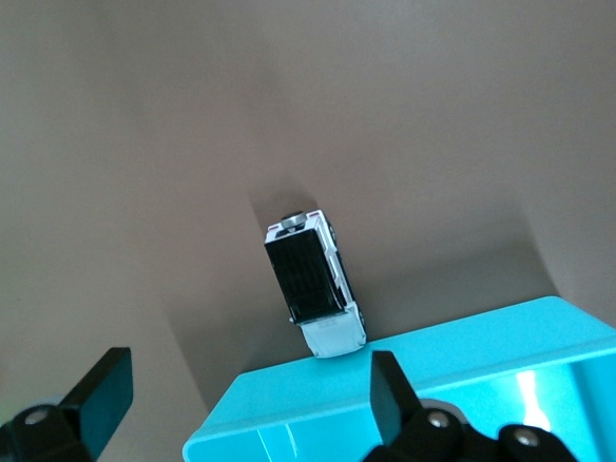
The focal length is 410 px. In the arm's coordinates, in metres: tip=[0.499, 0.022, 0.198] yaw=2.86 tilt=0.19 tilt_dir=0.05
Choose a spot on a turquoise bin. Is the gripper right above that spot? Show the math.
Turquoise bin: at (534, 362)
Going straight down, the gripper lands at: (303, 251)
Offset right in the picture ≈ 0.152 m
Offset up in the picture ≈ -0.053 m
Picture right, in the arm's axes = (cos(yaw), sin(yaw)) = (cos(2.86), sin(2.86)) = (-0.961, 0.278)
Picture up, in the arm's axes = (-sin(yaw), cos(yaw)) = (-0.278, -0.961)
Move = offset right · picture right + offset up · picture up = 0.152 · (-0.961, 0.278) + (-0.053) · (-0.278, -0.961) = (-0.131, 0.093) m
New position = tip + move = (0.499, 0.022) + (-0.131, 0.093) = (0.368, 0.115) m
Distance to move = √((-0.131)² + 0.093²) = 0.161 m
Lined up (within 0.02 m)? 0.161 ≥ 0.02, so no
